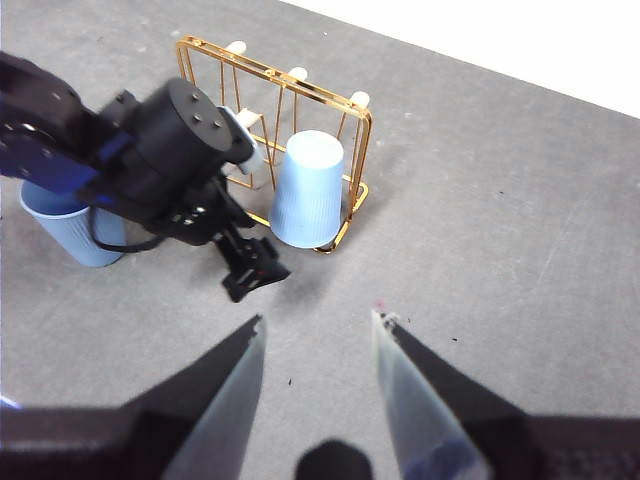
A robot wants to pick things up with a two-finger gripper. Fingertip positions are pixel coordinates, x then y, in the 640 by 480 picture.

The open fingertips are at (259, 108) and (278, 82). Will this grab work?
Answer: Yes

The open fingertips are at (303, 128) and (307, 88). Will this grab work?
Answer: Yes

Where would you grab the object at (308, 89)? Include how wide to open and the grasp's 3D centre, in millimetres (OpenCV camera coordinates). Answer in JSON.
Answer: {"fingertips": [[262, 105], [279, 87]], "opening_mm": 35, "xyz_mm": [-60, -151, 477]}

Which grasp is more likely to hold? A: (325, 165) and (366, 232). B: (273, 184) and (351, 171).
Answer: B

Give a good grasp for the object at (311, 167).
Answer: [[271, 175], [351, 183]]

